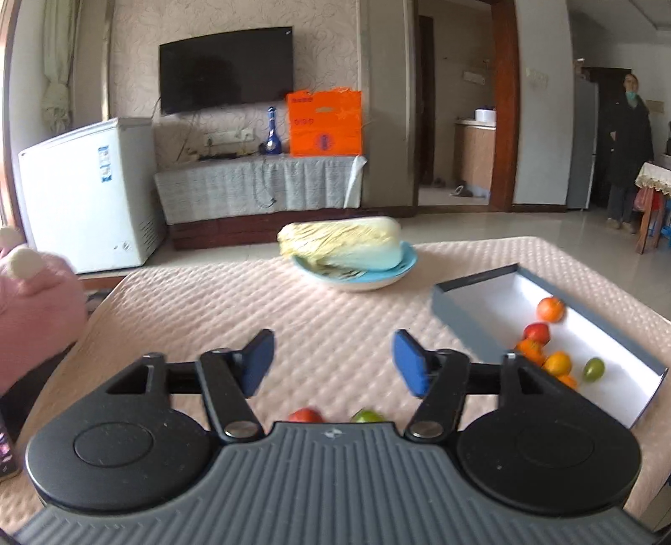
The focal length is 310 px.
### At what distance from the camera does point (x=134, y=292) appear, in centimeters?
Roughly 45.5 cm.

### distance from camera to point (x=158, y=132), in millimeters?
Roughly 1810 mm.

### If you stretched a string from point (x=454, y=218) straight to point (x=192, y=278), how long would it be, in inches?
Roughly 90.4 in.

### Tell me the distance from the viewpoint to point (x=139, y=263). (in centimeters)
Roughly 155.2 cm.

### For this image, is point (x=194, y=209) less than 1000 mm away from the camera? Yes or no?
No.

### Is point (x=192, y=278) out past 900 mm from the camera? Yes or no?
No.

